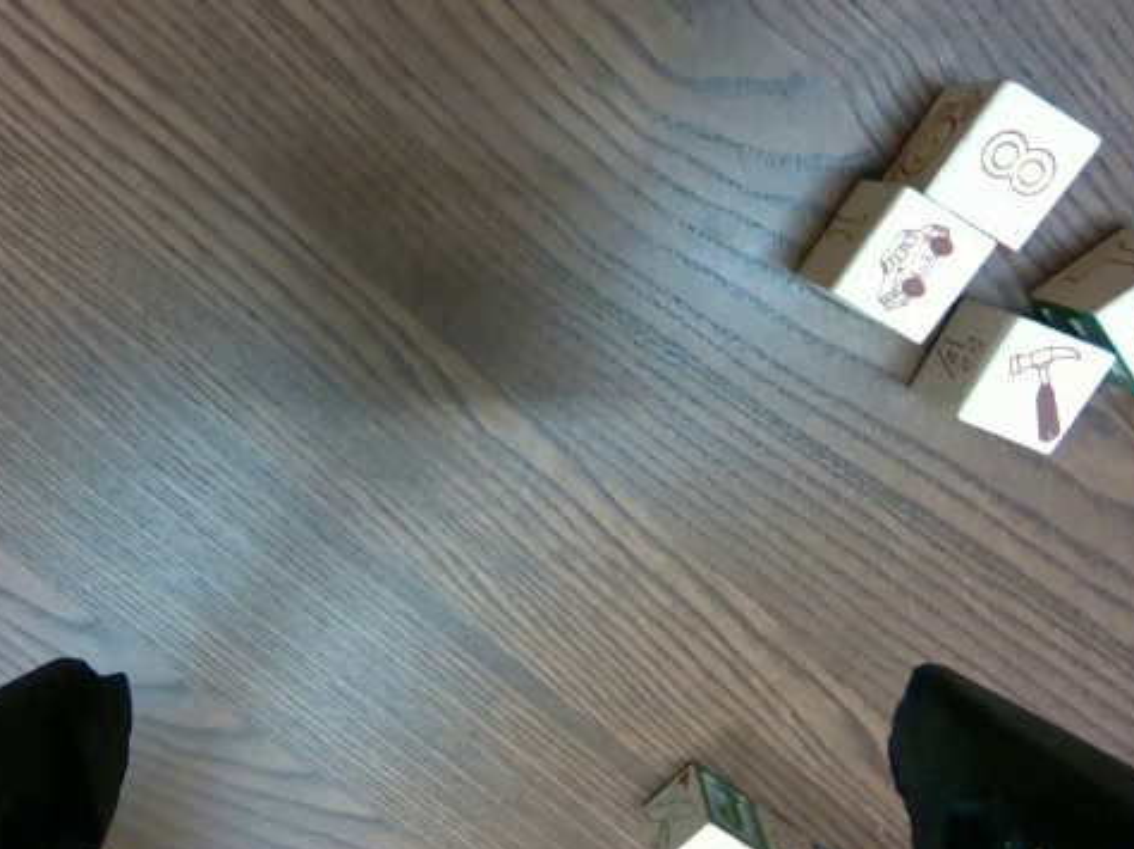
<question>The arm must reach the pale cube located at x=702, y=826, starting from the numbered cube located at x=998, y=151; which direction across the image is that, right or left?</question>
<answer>Left</answer>
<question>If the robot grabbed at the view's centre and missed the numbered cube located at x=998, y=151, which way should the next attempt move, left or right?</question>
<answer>Right</answer>
